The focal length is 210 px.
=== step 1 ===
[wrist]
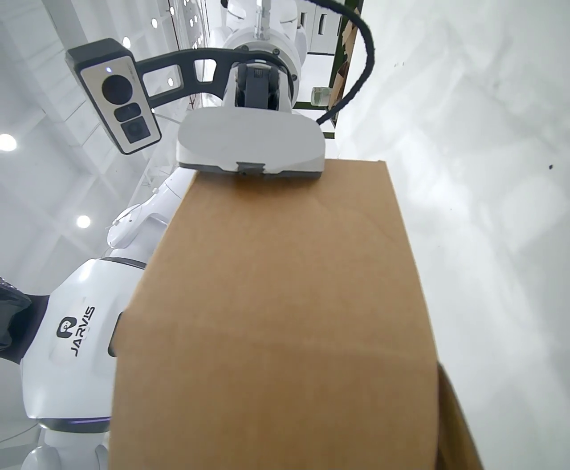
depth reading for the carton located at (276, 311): 5.4 cm
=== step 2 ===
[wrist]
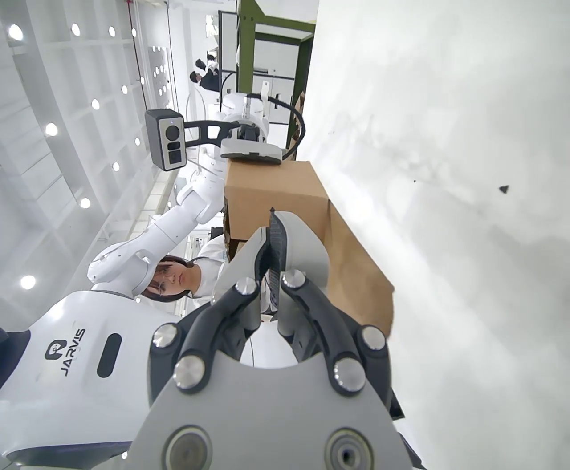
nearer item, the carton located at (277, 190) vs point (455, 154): the carton located at (277, 190)
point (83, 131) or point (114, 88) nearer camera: point (83, 131)
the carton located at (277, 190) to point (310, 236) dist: 7.3 cm
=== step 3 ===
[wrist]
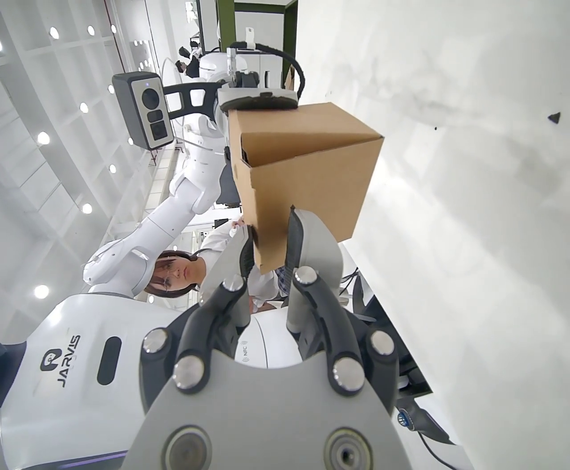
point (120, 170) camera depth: 473.5 cm
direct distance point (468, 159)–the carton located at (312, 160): 17.0 cm
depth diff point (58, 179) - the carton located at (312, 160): 324.5 cm
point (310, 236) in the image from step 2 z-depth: 10.0 cm
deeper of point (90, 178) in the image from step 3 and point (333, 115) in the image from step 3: point (90, 178) in the image from step 3
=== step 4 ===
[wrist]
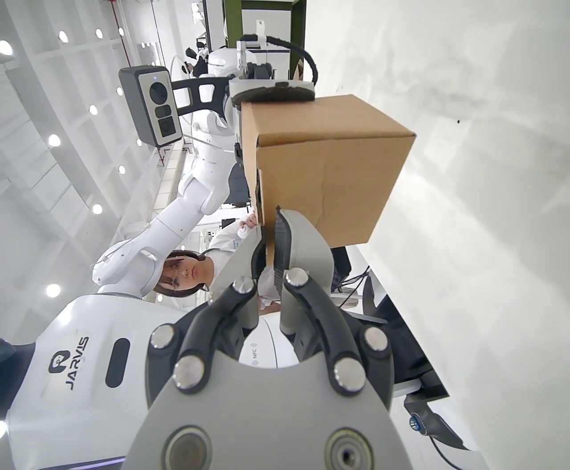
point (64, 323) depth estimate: 32.0 cm
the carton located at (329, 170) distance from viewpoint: 11.7 cm
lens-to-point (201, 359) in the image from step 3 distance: 5.9 cm
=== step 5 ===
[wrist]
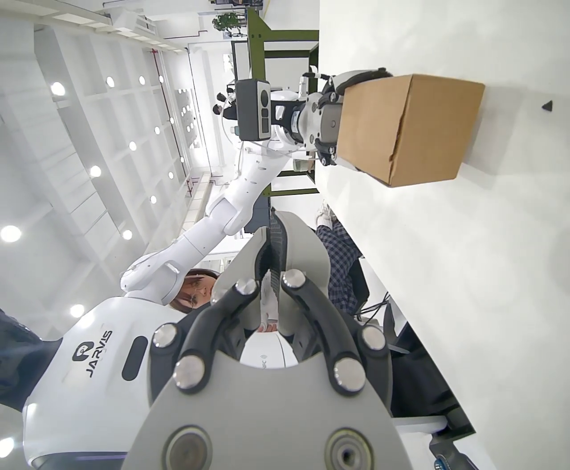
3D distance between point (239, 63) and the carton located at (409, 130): 161.5 cm
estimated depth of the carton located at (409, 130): 16.0 cm
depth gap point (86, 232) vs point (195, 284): 274.9 cm
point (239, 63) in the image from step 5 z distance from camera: 135.8 cm
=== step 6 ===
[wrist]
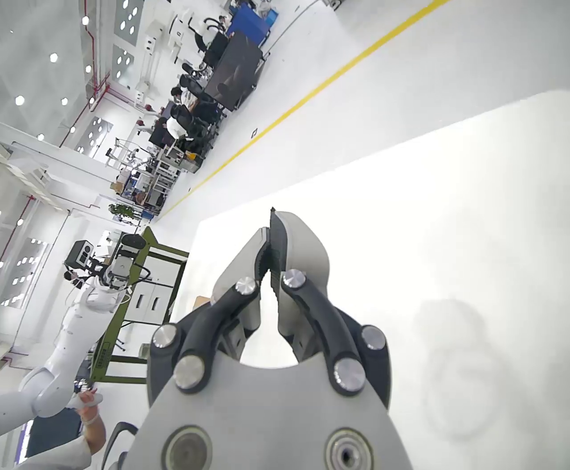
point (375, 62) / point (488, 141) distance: 163.6 cm
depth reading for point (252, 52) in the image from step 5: 72.6 cm
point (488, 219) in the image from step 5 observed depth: 19.0 cm
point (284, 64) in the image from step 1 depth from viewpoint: 17.6 cm
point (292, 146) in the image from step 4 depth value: 10.4 cm
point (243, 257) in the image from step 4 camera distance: 10.3 cm
